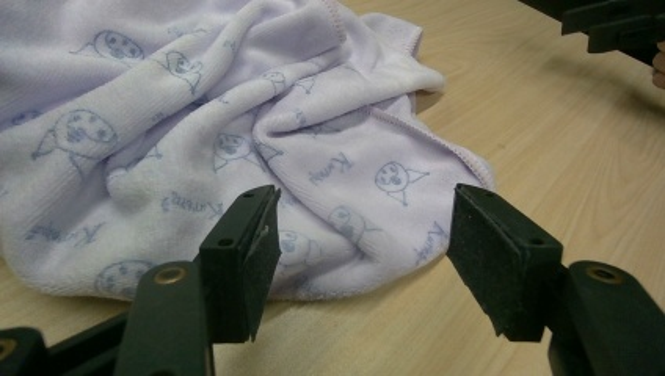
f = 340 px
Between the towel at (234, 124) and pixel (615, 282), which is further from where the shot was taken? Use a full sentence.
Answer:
Ranking pixel (615, 282) and the towel at (234, 124) by depth, the farther comes out as the towel at (234, 124).
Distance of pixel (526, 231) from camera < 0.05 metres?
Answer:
no
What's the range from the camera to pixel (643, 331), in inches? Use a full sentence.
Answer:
Along the camera's viewing axis, pixel (643, 331) is 2.1 inches out.
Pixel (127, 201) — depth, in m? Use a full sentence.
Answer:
Pixel (127, 201) appears at a camera distance of 0.138 metres.
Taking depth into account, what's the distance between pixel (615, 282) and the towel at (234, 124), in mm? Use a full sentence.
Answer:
A straight line from pixel (615, 282) to the towel at (234, 124) would be 158 millimetres long.
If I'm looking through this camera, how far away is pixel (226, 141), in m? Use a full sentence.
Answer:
Pixel (226, 141) sits 0.168 metres from the camera.
